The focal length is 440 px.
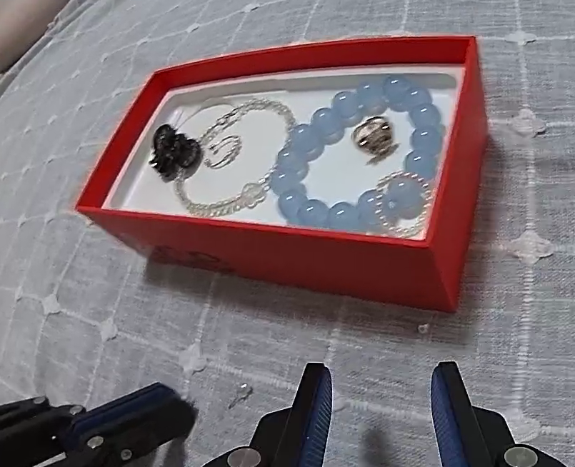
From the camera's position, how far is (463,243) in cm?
15.7

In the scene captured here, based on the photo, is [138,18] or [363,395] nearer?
[363,395]

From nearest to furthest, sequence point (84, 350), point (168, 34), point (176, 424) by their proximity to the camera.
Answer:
point (176, 424)
point (84, 350)
point (168, 34)

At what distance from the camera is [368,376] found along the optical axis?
0.158m

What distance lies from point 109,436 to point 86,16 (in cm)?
72.3

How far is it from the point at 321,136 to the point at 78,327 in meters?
0.195

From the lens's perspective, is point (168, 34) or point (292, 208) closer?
point (292, 208)

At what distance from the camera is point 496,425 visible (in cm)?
8.2

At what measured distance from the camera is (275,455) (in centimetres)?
7.9

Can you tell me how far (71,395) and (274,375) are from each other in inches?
5.70

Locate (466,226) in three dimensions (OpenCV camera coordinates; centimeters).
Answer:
(6.7, -0.3, 15.6)

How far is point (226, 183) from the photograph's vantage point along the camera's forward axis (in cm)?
19.4

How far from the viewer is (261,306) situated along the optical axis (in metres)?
0.198

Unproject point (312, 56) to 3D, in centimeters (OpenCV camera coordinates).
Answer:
(0.8, -7.9, 18.8)

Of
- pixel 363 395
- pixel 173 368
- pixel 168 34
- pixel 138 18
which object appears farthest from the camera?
pixel 138 18

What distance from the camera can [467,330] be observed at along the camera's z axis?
0.148 meters

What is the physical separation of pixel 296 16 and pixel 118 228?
20.9 centimetres

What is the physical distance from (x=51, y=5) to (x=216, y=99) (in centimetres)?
81.3

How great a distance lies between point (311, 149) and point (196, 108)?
93mm

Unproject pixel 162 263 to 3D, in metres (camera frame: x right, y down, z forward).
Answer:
(-0.071, 0.016, 0.242)

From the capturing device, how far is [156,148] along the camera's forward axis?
21.0 centimetres

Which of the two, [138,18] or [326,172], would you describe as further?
[138,18]

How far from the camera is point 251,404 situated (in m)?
0.177
